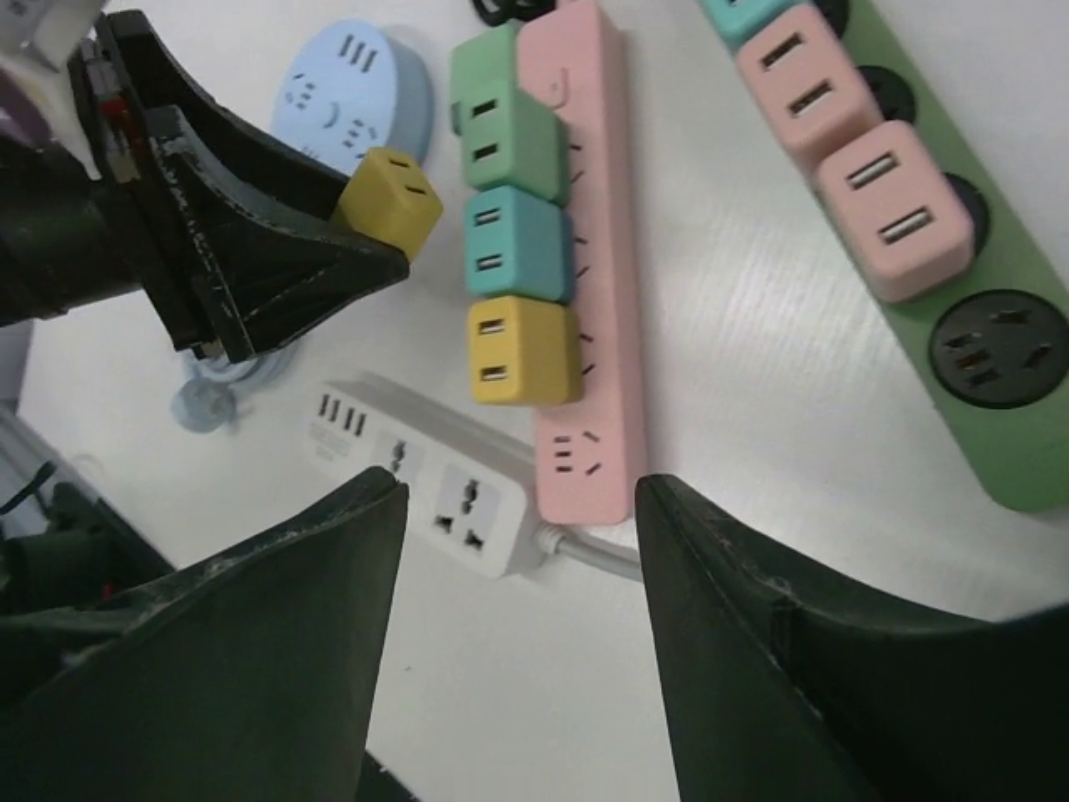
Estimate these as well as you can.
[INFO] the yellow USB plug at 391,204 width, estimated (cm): 4.3
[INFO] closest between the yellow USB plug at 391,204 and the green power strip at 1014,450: green power strip
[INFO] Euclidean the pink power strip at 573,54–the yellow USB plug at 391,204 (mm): 104
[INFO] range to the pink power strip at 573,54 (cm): 28.5
